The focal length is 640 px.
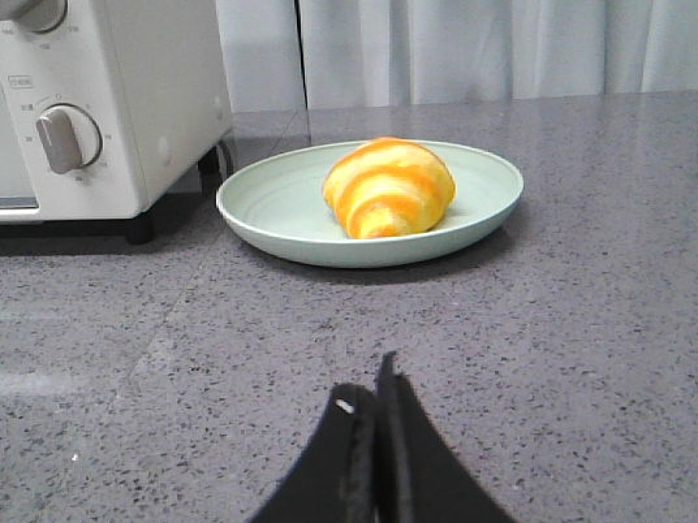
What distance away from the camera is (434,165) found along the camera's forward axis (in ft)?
1.289

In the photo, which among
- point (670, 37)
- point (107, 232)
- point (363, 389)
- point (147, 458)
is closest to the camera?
point (363, 389)

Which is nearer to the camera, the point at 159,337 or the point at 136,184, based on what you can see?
the point at 159,337

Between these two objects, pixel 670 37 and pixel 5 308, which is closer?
pixel 5 308

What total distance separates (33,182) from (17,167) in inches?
0.55

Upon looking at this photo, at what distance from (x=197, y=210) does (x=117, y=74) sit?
131 millimetres

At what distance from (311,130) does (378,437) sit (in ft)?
1.951

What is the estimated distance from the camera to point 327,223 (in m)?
0.418

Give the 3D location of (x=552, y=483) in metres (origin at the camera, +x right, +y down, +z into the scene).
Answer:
(0.067, 0.073, 0.213)

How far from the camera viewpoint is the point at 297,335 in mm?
307

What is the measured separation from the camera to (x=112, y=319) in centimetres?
33.3

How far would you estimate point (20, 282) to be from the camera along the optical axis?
14.86 inches

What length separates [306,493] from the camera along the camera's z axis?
7.8 cm

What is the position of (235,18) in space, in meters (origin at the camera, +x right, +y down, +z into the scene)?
(-0.125, -0.267, 0.708)

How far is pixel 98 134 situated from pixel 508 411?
0.869 ft

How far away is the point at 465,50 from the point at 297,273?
451 millimetres

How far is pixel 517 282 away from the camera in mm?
338

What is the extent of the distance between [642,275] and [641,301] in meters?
0.028

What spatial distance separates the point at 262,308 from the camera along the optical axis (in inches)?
13.09

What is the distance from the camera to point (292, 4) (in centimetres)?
70.0

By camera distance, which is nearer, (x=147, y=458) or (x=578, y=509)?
(x=578, y=509)

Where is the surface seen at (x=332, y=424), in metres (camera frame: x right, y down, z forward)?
(-0.002, 0.024, 0.096)

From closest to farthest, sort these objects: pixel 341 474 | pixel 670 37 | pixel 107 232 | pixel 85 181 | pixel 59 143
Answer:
pixel 341 474, pixel 59 143, pixel 85 181, pixel 107 232, pixel 670 37
